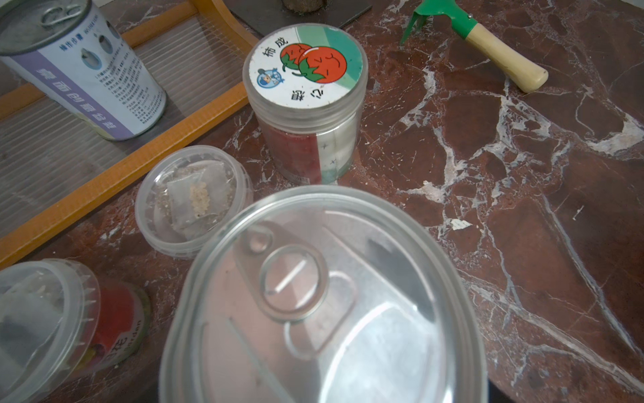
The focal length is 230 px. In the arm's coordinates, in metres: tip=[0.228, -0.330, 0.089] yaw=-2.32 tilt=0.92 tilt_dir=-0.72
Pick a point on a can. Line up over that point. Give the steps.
Can: pixel (305, 73)
Going straight down, the gripper lands at: (324, 323)
Gap right in the image ~ -0.009 m
Gap up in the image ~ 0.138 m
Image right, in the arm's axes = (cos(yaw), sin(yaw)) = (cos(-2.32), sin(-2.32)) = (-0.681, -0.732)
Image up, in the arm's axes = (-sin(yaw), cos(yaw)) = (0.732, -0.681)
Move = gap right * image right + gap up * image up = -0.009 * (-0.681, -0.732) + 0.138 * (0.732, -0.681) = (0.107, -0.087) m
Goal = tip + move = (0.228, -0.330) + (0.107, -0.087) = (0.335, -0.417) m
Length of the move = sqrt(0.107**2 + (-0.087)**2) = 0.138 m
Already lined up (within 0.02 m)? 0.138 >= 0.02, so no
